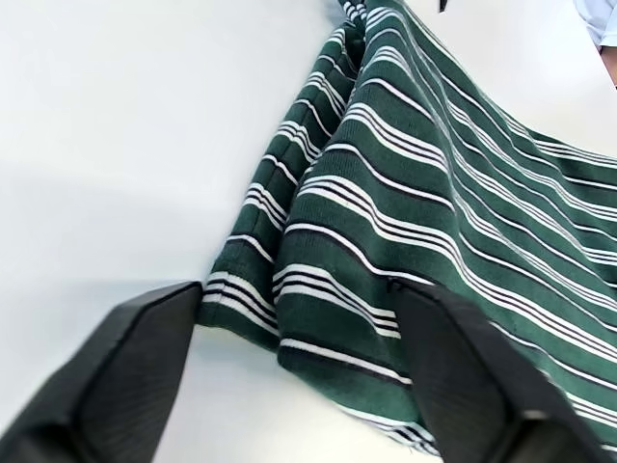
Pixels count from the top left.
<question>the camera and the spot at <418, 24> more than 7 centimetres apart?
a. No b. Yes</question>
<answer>b</answer>
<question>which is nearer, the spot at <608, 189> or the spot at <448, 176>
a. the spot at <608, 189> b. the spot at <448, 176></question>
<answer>b</answer>
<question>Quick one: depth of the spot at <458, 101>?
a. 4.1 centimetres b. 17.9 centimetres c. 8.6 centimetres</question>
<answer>b</answer>
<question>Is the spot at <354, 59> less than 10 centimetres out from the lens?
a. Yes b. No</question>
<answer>b</answer>
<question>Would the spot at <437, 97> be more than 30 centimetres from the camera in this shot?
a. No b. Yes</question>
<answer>a</answer>
